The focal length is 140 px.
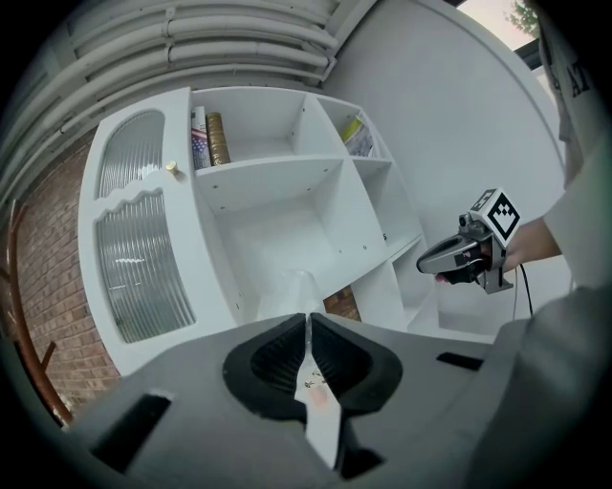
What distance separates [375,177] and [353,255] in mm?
388

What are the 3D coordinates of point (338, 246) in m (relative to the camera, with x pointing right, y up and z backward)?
(0.124, -0.012, -0.557)

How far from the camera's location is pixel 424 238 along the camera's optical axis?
50.9cm

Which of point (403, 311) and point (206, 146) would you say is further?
point (403, 311)

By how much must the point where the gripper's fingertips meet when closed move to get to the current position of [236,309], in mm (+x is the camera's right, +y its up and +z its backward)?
(-139, -71, -133)

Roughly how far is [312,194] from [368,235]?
0.297 meters

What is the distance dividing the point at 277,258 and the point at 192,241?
1.074ft

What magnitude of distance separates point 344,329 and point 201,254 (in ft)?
0.741

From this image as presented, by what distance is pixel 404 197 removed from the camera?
1.679 feet

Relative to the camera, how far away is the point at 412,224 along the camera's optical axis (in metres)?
0.520

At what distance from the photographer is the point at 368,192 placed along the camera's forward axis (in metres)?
0.651

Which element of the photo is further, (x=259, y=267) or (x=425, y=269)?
(x=259, y=267)

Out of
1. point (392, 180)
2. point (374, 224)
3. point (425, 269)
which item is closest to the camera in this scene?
point (425, 269)

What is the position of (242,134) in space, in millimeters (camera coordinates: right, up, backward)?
(-253, 438, -465)

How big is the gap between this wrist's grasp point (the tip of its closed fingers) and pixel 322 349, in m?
0.030

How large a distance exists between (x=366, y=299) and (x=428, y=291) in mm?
298

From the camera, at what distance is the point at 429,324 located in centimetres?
53.1

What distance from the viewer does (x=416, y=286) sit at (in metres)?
0.579

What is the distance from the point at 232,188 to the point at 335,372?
1.282 feet

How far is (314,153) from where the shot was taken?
1.593 ft

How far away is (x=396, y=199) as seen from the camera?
1.793 feet

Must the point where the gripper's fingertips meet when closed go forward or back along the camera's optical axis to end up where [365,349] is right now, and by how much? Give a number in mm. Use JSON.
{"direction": "back", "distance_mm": 56}

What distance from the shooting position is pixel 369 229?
0.403m

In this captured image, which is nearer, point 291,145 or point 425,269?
point 425,269

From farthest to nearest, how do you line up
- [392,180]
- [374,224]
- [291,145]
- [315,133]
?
1. [291,145]
2. [392,180]
3. [315,133]
4. [374,224]

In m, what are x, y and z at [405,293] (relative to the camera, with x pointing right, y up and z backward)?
(0.512, -0.257, -0.636)

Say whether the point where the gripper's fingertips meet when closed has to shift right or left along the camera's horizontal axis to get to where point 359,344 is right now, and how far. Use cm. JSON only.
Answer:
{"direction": "right", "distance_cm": 1.7}
